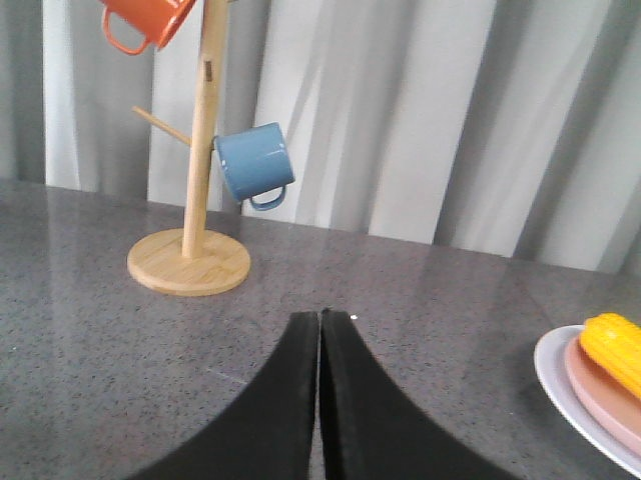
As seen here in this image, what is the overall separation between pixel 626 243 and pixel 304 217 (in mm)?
474

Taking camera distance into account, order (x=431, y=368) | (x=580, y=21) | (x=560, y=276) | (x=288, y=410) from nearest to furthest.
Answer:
(x=288, y=410), (x=431, y=368), (x=580, y=21), (x=560, y=276)

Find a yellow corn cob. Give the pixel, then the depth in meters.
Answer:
[613,345], 0.427 meters

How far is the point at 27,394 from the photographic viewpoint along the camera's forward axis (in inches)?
14.17

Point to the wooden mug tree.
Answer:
[191,255]

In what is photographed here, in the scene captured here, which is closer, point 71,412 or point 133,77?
point 71,412

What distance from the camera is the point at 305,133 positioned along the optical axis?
2.115ft

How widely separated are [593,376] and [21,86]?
0.742 m

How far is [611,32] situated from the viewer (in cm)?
60.2

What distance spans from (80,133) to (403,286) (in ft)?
1.524

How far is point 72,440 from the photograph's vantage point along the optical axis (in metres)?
0.332

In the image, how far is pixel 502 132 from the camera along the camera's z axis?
645 millimetres

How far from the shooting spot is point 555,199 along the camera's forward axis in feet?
2.370

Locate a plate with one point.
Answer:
[591,395]

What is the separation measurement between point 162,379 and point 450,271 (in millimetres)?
397

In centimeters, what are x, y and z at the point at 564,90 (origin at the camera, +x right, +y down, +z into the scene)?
(29.5, -17.2, 60.8)

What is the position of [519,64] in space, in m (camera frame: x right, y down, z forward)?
(0.239, -0.203, 0.606)

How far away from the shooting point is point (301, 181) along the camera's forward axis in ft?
2.227

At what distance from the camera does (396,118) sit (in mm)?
643

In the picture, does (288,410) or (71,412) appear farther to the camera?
(71,412)
